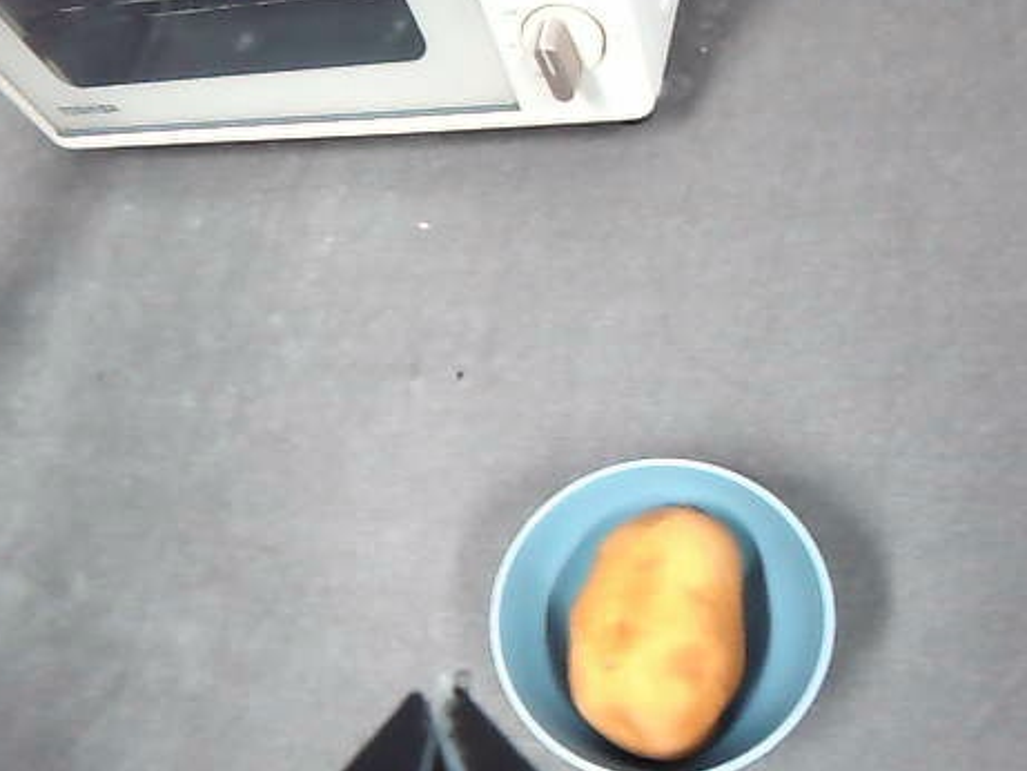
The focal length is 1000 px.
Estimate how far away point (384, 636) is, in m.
0.453
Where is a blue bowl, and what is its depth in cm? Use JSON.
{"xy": [549, 558], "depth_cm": 40.0}
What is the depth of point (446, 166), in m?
0.536
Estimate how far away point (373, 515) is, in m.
0.476
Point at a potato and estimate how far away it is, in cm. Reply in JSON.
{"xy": [658, 613], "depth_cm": 35.6}
